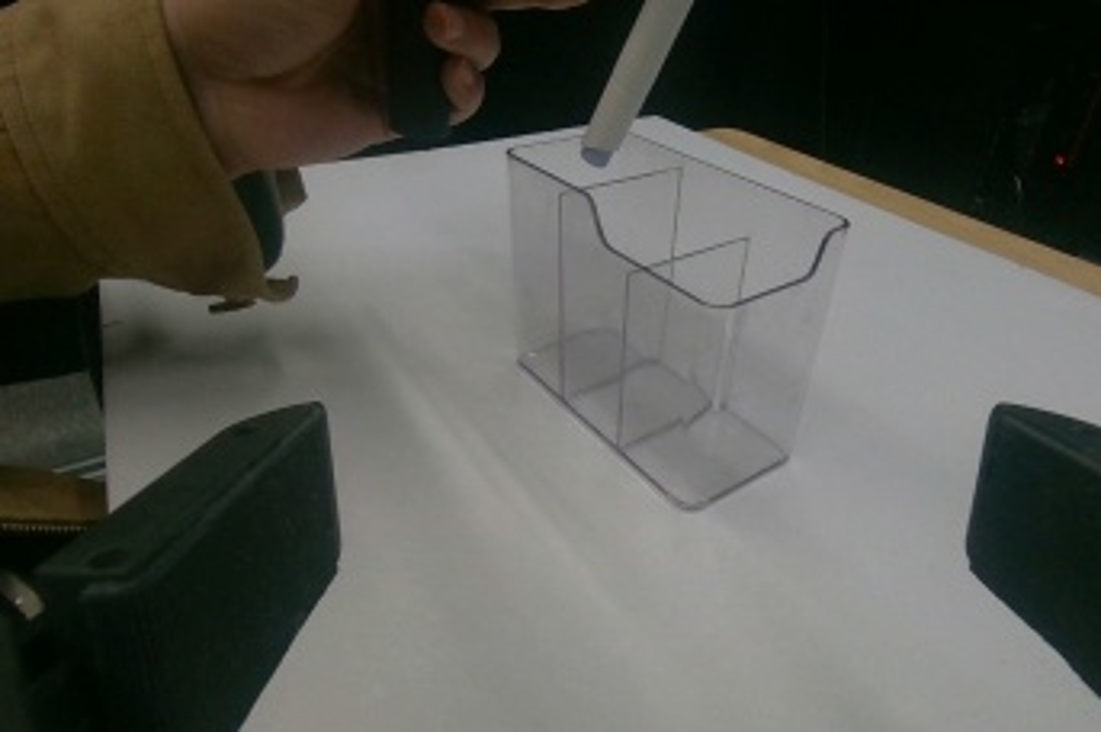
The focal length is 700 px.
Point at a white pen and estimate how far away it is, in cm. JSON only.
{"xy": [627, 97], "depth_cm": 21.6}
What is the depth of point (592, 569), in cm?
23.6
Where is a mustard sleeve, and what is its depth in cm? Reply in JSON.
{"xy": [65, 191], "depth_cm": 25.0}
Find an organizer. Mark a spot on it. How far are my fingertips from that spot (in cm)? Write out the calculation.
Where the fingertips would meet: pixel (631, 425), depth ≈ 11.2 cm
Organizer: pixel (637, 268), depth ≈ 23.1 cm
Ahead = object depth - fingertip depth = 23.1 - 11.2 = 11.9 cm
Right of the fingertips ≈ 1.1 cm
Down from the fingertips ≈ -4.5 cm
Distance = √(ahead² + right² + down²) = √(11.9² + 1.1² + (-4.5)²) = 12.8 cm
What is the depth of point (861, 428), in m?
0.303
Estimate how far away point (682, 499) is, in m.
0.261
